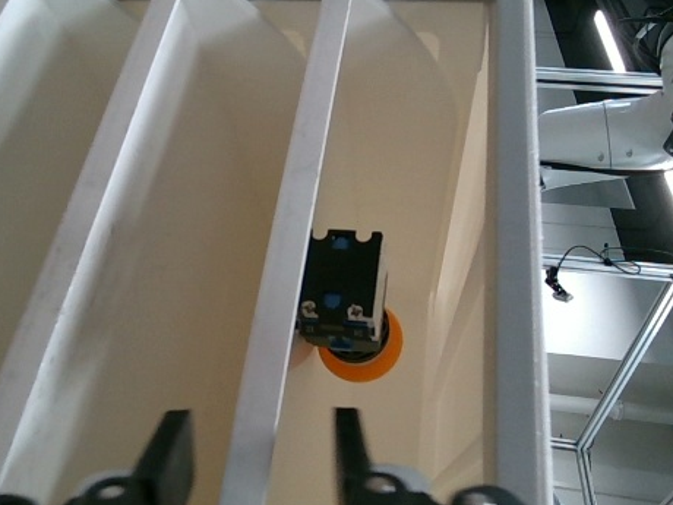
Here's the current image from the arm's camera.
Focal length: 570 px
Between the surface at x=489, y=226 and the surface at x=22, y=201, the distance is 185 millimetres.
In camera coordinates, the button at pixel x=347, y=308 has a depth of 206 millimetres.
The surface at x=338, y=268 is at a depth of 209 millimetres.
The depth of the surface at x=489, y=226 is 171 millimetres.
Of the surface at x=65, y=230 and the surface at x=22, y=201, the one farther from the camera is the surface at x=22, y=201.
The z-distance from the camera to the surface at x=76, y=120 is 256 millimetres.
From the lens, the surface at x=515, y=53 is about 193 millimetres away.
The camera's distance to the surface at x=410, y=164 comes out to 264 millimetres.
